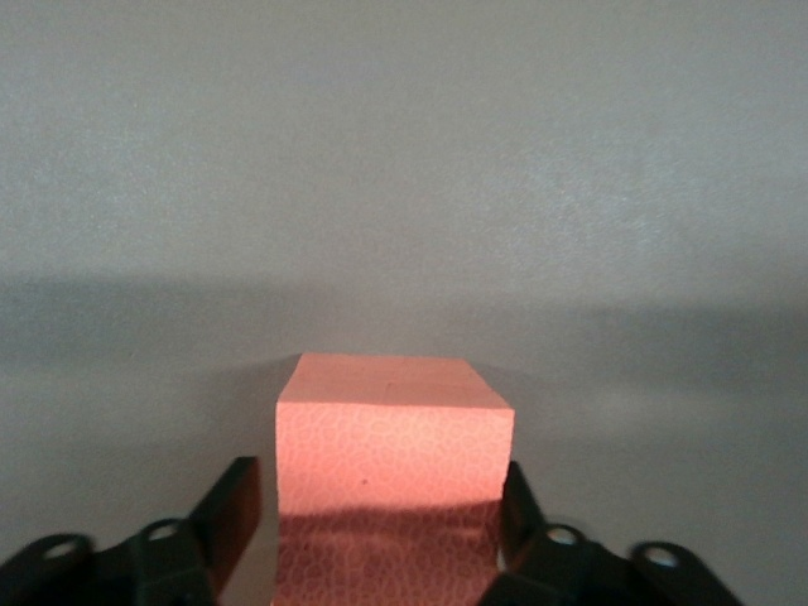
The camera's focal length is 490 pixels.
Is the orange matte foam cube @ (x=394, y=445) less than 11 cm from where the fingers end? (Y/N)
Y
